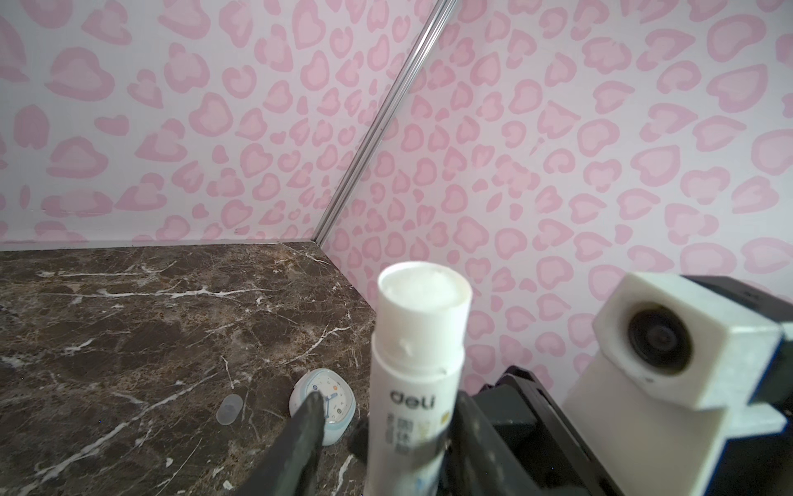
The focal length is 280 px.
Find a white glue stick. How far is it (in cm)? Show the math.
Pixel: (414, 352)
Endpoints: (370, 376), (458, 386)
Apparent size = √((458 - 370)² + (386 - 376)²) = 89 px
Real size ≈ 2.3 cm
Depth = focal length · real size / apparent size = 280 · 2.3 / 89 = 7.2 cm
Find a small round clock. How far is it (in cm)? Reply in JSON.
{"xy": [323, 381], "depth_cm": 46.4}
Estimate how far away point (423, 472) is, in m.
0.081
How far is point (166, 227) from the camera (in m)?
0.548
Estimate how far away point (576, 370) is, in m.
0.604
